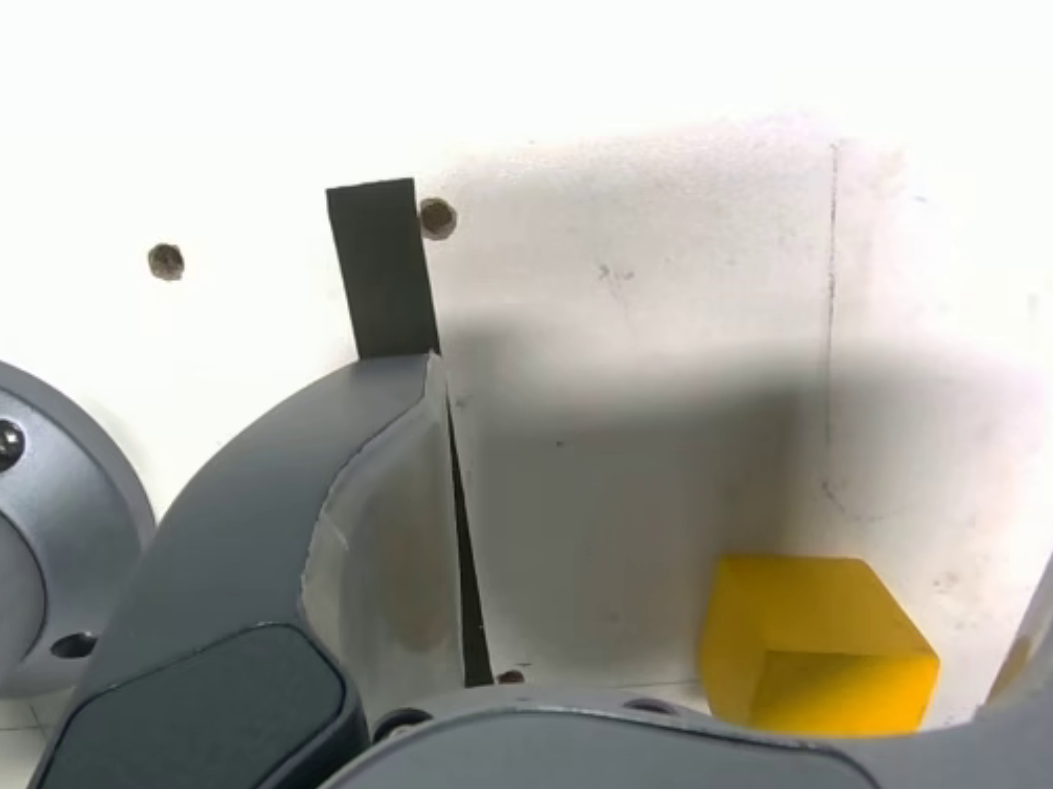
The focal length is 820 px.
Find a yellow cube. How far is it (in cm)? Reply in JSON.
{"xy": [809, 647], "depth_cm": 18.5}
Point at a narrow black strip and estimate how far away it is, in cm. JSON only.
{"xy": [377, 229], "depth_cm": 18.6}
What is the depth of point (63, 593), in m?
0.21
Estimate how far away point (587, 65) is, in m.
0.17
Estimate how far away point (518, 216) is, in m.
0.18
